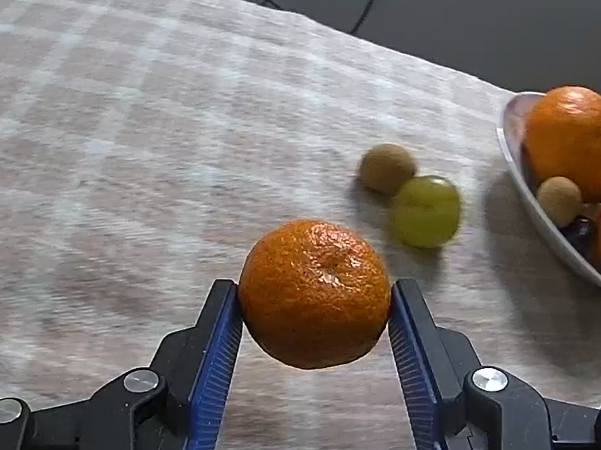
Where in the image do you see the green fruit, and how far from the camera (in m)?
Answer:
column 425, row 211, 0.201 meters
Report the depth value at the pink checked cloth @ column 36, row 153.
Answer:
Approx. 0.178 meters.
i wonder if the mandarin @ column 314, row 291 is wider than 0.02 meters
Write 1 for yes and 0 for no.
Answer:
1
